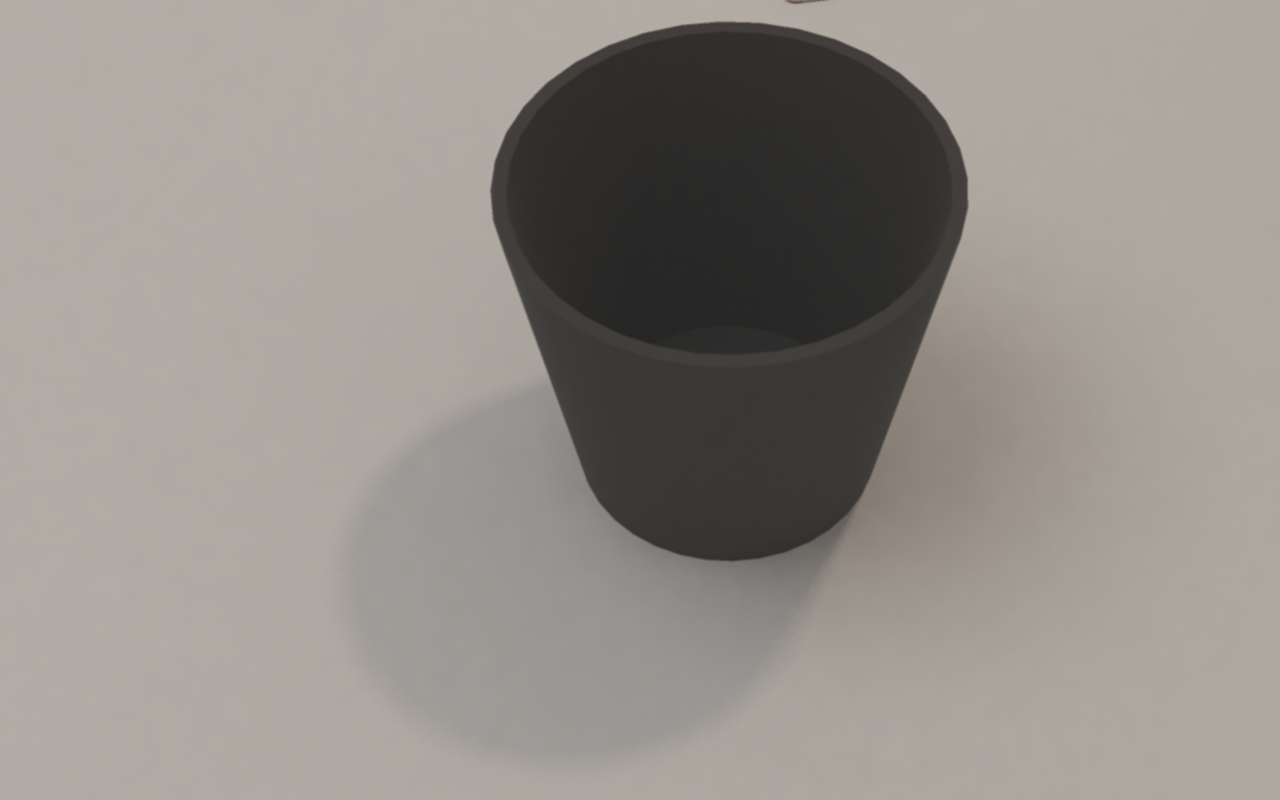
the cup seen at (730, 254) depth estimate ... 54.5 centimetres
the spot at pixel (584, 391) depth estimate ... 48.3 centimetres
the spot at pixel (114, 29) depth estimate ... 62.8 centimetres
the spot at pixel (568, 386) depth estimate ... 48.9 centimetres
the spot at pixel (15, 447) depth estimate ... 54.6 centimetres
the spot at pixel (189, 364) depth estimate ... 56.0 centimetres
